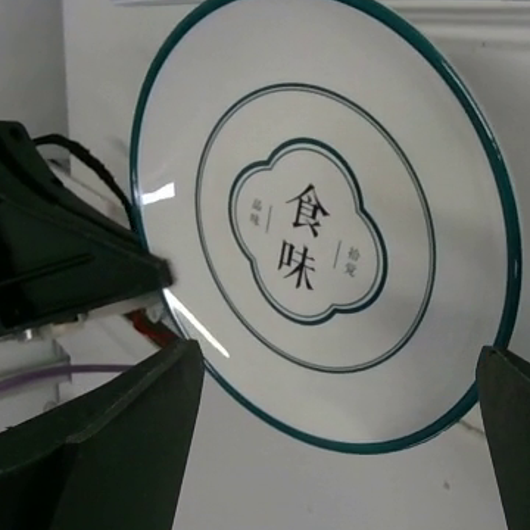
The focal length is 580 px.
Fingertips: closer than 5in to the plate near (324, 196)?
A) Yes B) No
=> A) Yes
